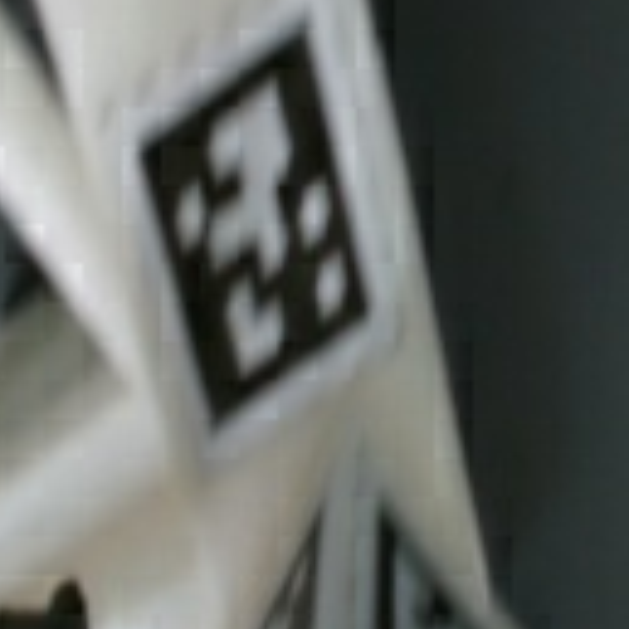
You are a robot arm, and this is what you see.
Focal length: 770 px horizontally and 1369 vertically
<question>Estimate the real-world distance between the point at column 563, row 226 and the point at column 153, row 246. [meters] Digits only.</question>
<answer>0.130</answer>
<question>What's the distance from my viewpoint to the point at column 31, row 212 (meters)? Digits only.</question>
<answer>0.096</answer>
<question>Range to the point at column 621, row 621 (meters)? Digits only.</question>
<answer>0.216</answer>
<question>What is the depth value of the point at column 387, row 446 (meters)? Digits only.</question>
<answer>0.092</answer>
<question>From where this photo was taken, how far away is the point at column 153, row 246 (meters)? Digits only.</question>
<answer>0.088</answer>
